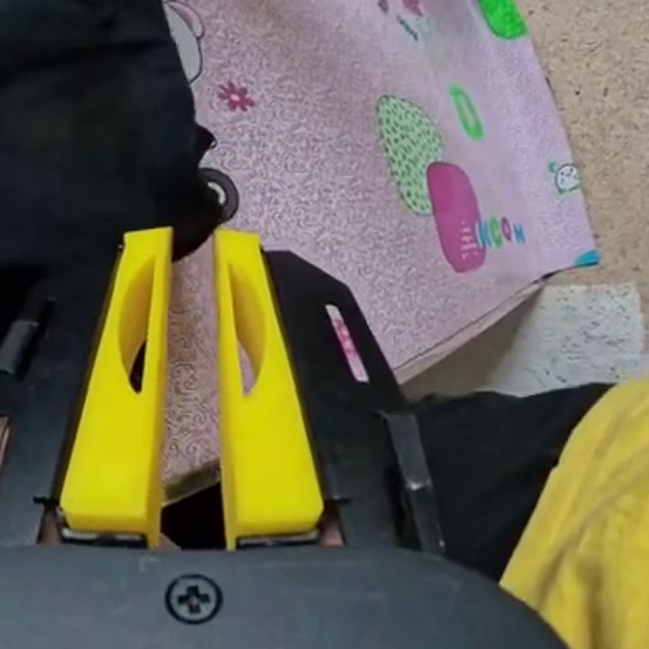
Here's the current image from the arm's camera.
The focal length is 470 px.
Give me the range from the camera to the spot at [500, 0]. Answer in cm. The camera is 72.3 cm from the spot at [500, 0].
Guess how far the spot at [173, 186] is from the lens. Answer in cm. Somewhere near 18.8 cm.
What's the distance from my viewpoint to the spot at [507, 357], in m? It's about 0.905 m away.
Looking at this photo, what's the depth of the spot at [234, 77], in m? The depth is 0.275 m.
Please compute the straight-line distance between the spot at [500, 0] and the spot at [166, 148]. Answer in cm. Best guess: 84.7 cm.
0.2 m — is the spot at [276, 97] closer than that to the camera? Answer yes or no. No
